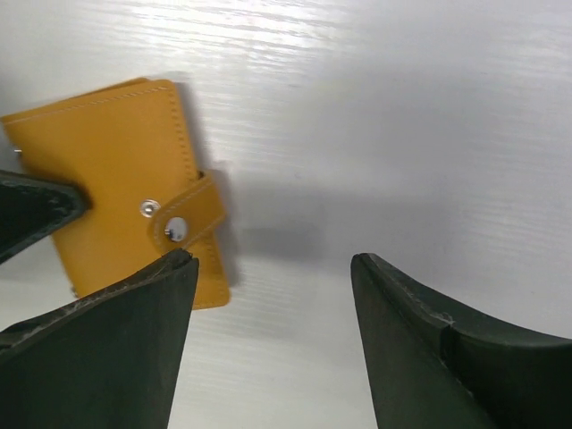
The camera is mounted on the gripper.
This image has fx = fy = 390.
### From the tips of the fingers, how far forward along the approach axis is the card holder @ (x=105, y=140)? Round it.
5 centimeters

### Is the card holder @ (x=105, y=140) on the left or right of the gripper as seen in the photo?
Left

